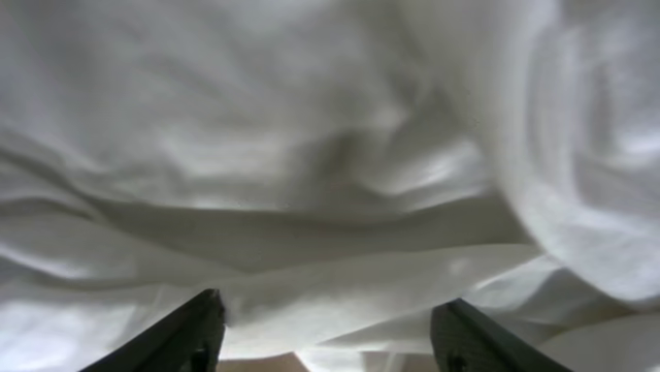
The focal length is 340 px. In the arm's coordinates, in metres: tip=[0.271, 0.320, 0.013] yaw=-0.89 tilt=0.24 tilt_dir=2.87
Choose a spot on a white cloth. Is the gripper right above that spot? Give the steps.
White cloth: pixel (283, 151)
Spot straight below the gripper: (326, 307)
Gap right in the picture: about -0.017 m
Gap up in the picture: about 0.038 m
Picture right, in the arm's axes = (cos(yaw), sin(yaw)) = (cos(-0.89), sin(-0.89)) = (0.629, -0.777)
Picture up, in the arm's axes = (-sin(yaw), cos(yaw)) = (0.777, 0.629)
Move = gap right * picture right + gap up * picture up = -0.017 * (0.629, -0.777) + 0.038 * (0.777, 0.629) = (0.019, 0.037) m
Goal = tip + move = (0.271, 0.320) + (0.019, 0.037) = (0.290, 0.357) m
Distance to move = sqrt(0.019^2 + 0.037^2) = 0.042 m
Lined up (within 0.02 m)? 0.042 >= 0.02, so no
